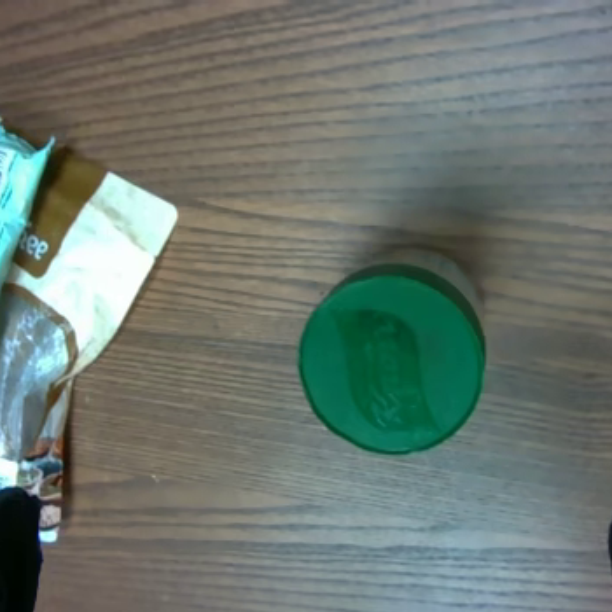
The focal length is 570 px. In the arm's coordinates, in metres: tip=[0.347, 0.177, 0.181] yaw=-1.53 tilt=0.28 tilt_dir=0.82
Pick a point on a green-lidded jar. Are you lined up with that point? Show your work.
Green-lidded jar: pixel (392, 338)
Going straight down, the gripper lands at: (400, 348)
Error right in the image ≈ -0.003 m
Error up in the image ≈ 0.003 m
Image right, in the arm's axes = (cos(yaw), sin(yaw)) = (cos(-1.53), sin(-1.53)) = (0.041, -0.999)
Image up, in the arm's axes = (-sin(yaw), cos(yaw)) = (0.999, 0.041)
Move = error right × image right + error up × image up = -0.003 × (0.041, -0.999) + 0.003 × (0.999, 0.041) = (0.003, 0.003) m
Goal = tip + move = (0.347, 0.177) + (0.003, 0.003) = (0.350, 0.180) m
Length of the move = √(0.003² + 0.003²) = 0.004 m
Lined up (within 0.02 m)? 0.004 < 0.02, so yes
